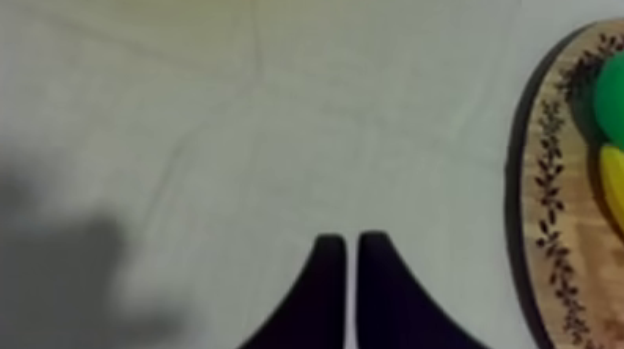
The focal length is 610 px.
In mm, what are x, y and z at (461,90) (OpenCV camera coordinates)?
(96, -54, 381)

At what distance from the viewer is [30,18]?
0.320 meters

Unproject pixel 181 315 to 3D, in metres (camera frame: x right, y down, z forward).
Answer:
(-0.067, 0.072, 0.302)

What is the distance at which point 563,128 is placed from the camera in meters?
0.381

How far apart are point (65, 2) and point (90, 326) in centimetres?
18.5

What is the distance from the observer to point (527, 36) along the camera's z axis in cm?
40.8

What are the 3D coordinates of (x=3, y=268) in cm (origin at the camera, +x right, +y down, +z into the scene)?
(-15.9, 5.0, 28.3)

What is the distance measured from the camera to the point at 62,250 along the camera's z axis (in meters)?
0.294

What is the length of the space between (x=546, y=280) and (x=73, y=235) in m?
0.273

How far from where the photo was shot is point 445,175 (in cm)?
36.3

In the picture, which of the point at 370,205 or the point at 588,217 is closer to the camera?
the point at 370,205

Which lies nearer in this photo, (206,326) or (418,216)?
(206,326)

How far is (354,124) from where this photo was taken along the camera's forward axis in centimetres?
35.5

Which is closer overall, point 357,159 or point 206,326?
point 206,326

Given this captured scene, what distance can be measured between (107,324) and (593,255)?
0.991 feet

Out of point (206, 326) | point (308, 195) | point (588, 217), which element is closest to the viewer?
point (206, 326)

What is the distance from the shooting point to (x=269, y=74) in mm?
349

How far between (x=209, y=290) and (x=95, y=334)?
0.065 meters

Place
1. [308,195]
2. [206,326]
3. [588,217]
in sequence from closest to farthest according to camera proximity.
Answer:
1. [206,326]
2. [308,195]
3. [588,217]

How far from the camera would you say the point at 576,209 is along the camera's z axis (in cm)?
37.2

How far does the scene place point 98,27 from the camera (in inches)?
12.95

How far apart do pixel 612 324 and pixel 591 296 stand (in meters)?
0.028

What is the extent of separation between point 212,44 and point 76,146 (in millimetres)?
99
